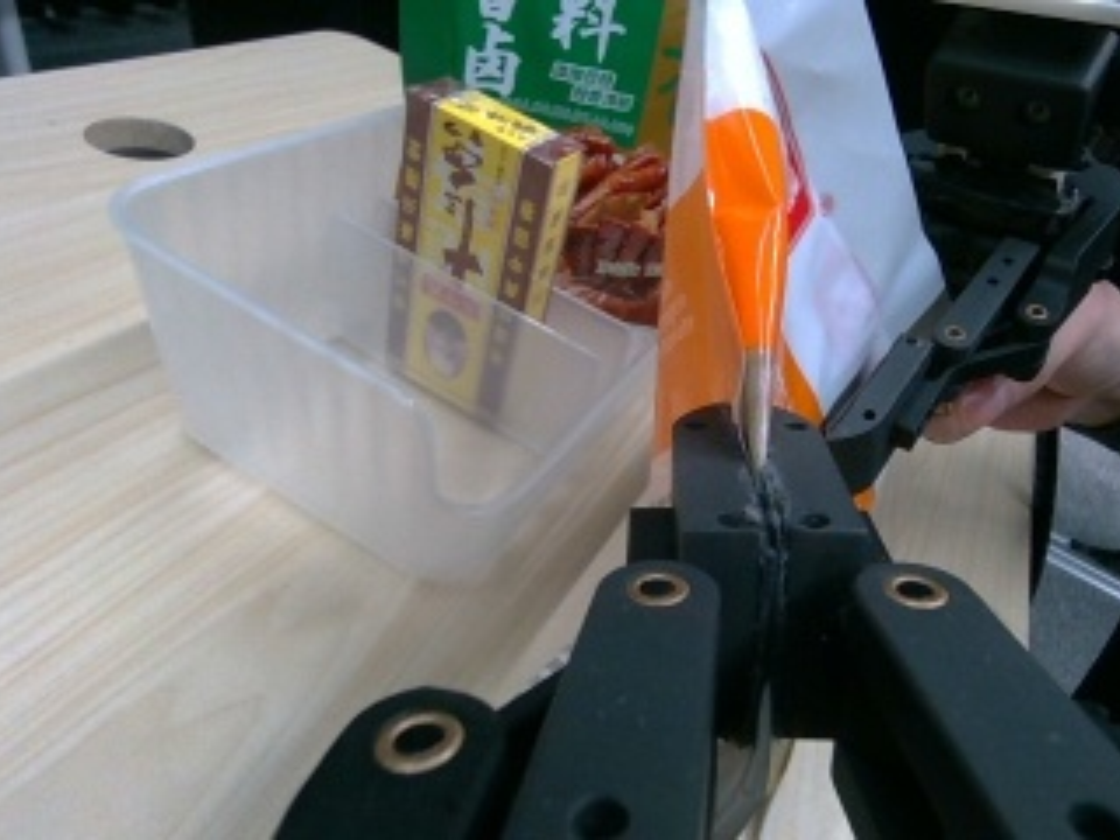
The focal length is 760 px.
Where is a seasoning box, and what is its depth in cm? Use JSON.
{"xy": [488, 166], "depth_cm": 25.8}
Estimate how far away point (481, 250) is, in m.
0.277
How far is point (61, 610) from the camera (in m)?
0.218
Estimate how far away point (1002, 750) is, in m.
0.053
